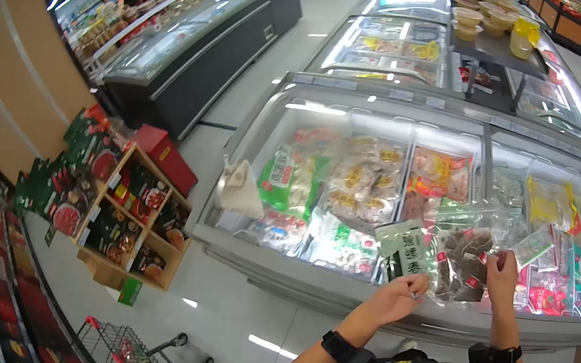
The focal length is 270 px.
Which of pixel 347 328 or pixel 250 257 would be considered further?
pixel 250 257

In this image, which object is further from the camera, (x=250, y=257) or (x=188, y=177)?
(x=188, y=177)

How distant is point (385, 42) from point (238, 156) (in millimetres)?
1425

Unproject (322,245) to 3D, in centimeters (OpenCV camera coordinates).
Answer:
(10.0, 20.8, 83.4)

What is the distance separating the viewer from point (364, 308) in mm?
379

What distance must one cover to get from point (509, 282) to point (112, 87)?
10.346ft

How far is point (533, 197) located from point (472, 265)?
71.7 centimetres

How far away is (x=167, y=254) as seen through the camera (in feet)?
5.65

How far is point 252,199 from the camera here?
82.1 centimetres

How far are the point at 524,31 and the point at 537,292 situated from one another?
918mm

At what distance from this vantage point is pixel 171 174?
1701 millimetres

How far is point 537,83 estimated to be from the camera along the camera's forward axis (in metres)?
1.10

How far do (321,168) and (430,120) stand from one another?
48.0cm

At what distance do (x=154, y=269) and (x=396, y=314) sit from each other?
176.3cm

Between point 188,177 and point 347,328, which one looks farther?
point 188,177

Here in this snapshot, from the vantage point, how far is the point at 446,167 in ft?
3.09

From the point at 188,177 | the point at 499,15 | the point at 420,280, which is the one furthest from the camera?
the point at 188,177

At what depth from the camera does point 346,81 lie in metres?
1.05

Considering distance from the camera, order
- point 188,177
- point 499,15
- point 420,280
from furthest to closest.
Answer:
point 188,177, point 499,15, point 420,280

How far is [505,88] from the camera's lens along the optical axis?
33.93 inches

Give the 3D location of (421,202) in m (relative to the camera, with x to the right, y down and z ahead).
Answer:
(0.514, 0.086, 0.957)

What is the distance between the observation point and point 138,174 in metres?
1.41

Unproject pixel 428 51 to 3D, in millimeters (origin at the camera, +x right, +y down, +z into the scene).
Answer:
(911, -906, 1476)
